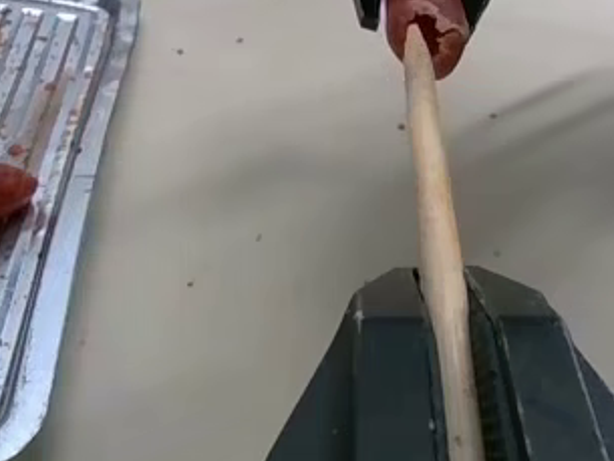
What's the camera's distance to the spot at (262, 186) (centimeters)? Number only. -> 25.4
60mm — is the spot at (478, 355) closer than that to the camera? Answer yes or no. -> no
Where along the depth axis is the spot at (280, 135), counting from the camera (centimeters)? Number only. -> 27.9
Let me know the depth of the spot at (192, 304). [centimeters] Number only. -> 20.8
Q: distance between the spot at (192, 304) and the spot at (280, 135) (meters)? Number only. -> 0.090
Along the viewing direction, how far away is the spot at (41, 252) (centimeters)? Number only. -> 21.1
